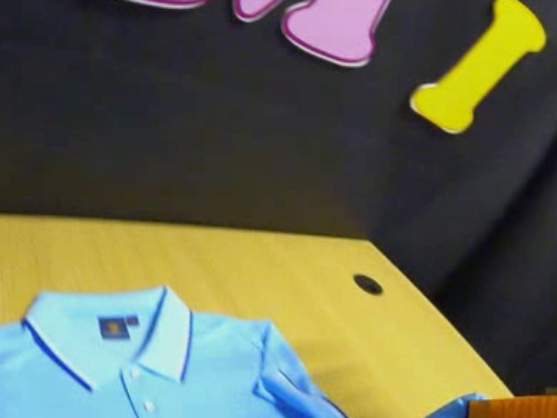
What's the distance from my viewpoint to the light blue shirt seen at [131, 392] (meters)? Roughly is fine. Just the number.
0.34
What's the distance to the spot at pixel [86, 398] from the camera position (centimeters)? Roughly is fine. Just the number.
31
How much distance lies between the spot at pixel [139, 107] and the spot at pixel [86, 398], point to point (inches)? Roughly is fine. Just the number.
12
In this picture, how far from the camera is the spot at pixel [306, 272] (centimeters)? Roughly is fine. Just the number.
68
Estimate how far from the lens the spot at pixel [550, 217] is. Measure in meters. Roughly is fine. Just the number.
0.89
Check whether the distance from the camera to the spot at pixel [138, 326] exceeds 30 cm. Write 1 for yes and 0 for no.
1
